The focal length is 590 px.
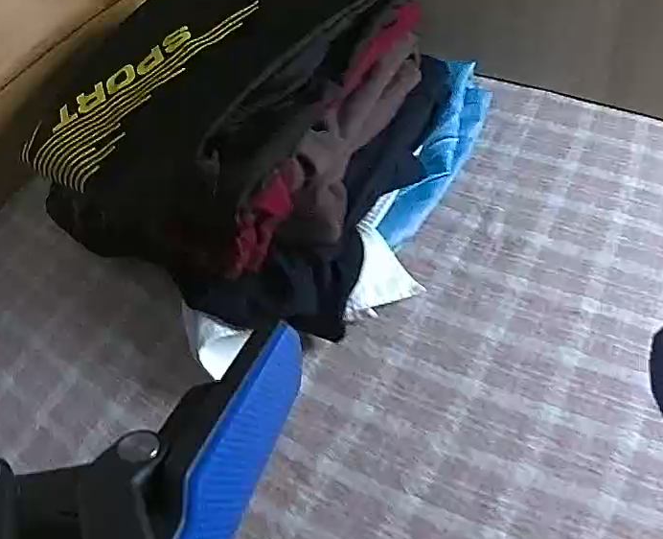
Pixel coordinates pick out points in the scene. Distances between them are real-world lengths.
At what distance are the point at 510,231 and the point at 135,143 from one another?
0.25 metres

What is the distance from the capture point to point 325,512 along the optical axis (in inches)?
11.75

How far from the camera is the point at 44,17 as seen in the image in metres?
0.48

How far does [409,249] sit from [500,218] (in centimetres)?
6.8

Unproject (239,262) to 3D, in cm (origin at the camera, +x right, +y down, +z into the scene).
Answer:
(-4.8, -0.3, 30.8)

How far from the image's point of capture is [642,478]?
0.27 m

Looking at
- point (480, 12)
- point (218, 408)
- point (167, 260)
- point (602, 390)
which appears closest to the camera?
point (218, 408)

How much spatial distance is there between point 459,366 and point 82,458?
9.53 inches

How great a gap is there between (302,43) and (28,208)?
329 mm

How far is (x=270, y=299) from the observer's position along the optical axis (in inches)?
13.19

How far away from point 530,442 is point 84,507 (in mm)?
272

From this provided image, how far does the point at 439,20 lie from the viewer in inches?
19.24

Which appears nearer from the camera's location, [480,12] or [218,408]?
[218,408]

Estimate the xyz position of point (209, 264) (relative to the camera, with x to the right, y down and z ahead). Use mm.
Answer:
(-67, -1, 320)

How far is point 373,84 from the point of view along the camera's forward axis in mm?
353

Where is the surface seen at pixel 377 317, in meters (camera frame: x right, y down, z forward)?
(0.028, 0.030, 0.366)

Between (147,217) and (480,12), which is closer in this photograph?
(147,217)

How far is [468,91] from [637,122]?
144 mm

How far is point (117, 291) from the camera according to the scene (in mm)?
418

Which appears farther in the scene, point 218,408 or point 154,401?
point 154,401

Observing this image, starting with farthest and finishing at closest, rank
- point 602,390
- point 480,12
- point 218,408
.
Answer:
point 480,12, point 602,390, point 218,408

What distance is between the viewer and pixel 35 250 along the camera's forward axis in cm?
45.8

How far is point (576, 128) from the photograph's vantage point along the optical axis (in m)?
0.44
